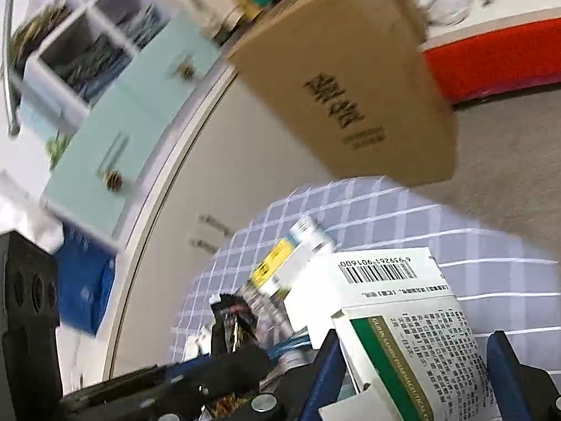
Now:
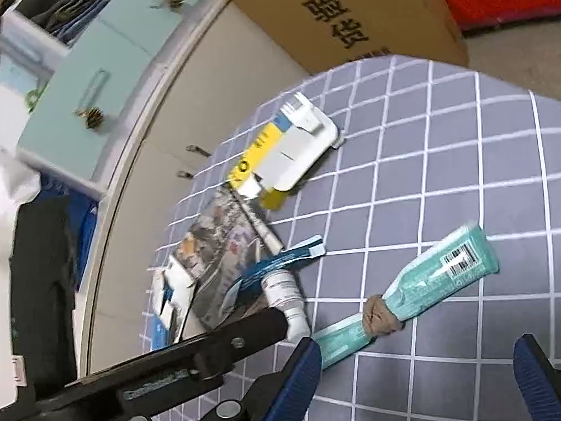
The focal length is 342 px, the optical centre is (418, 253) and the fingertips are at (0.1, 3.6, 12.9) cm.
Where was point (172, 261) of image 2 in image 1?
[204, 332]
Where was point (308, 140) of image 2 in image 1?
[313, 255]
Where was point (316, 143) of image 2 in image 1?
[318, 257]
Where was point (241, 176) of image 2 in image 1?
[263, 277]
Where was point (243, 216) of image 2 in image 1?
[263, 307]
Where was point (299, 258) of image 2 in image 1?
[307, 342]
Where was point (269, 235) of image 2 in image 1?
[284, 322]
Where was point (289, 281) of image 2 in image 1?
[300, 359]
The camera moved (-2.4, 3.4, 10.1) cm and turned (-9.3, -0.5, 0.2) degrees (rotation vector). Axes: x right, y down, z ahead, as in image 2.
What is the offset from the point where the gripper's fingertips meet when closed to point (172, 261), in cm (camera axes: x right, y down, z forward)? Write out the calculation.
In image 1: (204, 332)
Lens distortion: too large to triangulate
Depth: about 26.0 cm
Right of the camera: about -23.1 cm
Down from the camera: about 0.8 cm
Offset = (right, down, depth) - fingertips = (-23.1, 0.8, 26.0) - (0.1, 3.6, 12.9) = (-23.2, -2.8, 13.1) cm
Between the fingers? no
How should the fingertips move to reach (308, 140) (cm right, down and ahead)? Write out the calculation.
In image 1: (313, 255)
Lens distortion: too large to triangulate
Depth: about 24.5 cm
Right of the camera: about -8.5 cm
Down from the camera: about -8.8 cm
Offset = (right, down, depth) - fingertips = (-8.5, -8.8, 24.5) - (0.1, 3.6, 12.9) = (-8.6, -12.4, 11.6) cm
Between the fingers? no
